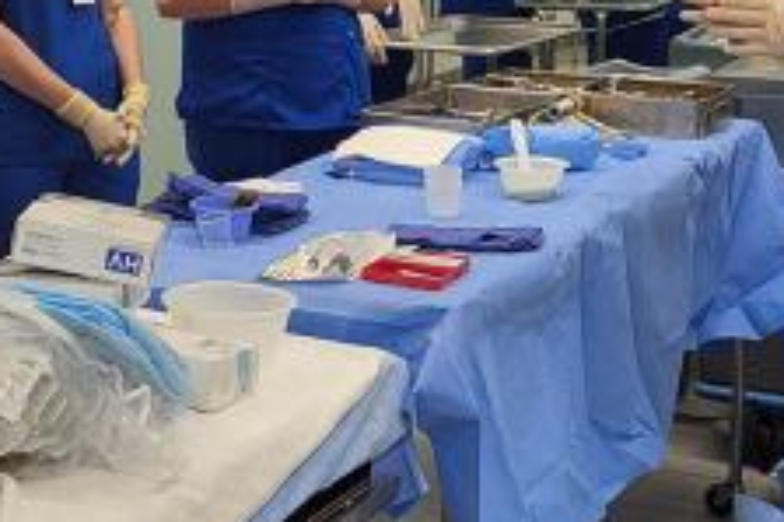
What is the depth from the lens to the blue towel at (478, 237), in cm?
206.1
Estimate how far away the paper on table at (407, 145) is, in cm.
260.0
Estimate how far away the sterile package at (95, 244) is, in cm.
176.8
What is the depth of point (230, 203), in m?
2.230
